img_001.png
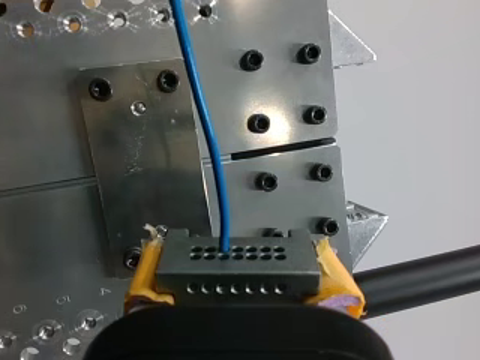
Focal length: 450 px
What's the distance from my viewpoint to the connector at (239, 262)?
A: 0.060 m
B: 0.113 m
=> B
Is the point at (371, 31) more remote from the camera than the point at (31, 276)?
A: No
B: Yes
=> B
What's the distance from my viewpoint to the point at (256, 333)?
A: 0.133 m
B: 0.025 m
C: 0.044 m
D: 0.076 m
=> D
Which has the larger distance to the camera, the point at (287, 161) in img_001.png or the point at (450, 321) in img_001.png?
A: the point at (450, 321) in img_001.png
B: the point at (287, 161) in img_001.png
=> A
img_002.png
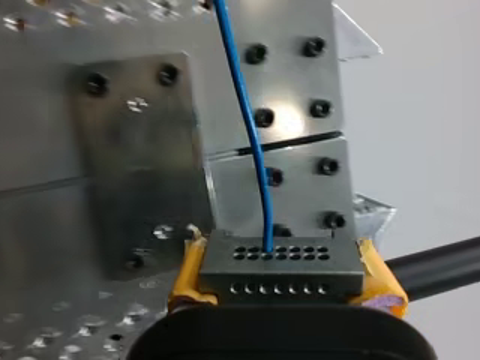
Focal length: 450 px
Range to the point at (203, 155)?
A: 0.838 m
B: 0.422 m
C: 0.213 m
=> C
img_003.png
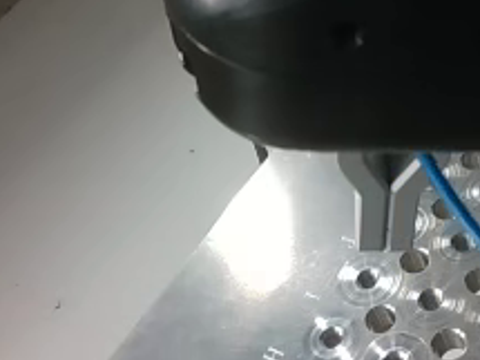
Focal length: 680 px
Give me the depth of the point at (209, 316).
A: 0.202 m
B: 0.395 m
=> A
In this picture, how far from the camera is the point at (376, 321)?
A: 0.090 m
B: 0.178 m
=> B
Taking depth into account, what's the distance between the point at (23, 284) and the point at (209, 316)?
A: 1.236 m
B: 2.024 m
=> A
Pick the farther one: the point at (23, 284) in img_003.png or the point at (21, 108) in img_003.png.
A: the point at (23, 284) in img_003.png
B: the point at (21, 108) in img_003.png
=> B
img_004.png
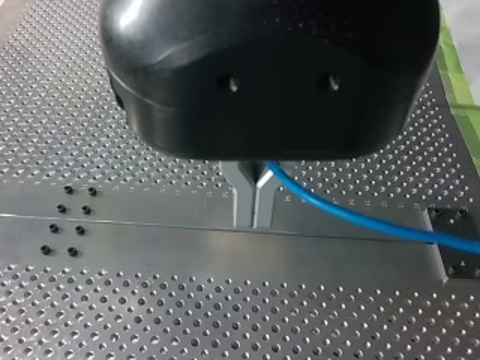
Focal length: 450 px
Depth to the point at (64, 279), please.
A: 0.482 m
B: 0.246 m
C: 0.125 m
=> A
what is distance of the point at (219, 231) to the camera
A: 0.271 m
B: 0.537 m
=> B
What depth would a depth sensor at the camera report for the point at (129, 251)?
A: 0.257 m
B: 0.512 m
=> B
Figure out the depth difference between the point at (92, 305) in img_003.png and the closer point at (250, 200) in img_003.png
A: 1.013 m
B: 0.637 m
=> A
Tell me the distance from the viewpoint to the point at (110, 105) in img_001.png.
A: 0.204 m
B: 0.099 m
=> A
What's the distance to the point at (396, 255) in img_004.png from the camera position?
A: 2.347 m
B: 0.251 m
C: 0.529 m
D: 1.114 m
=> C
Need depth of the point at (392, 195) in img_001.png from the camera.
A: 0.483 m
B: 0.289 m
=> B
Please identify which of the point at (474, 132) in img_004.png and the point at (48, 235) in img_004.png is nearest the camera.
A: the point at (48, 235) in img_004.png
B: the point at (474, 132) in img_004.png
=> A
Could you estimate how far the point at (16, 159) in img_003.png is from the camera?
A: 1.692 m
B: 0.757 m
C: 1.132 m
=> A
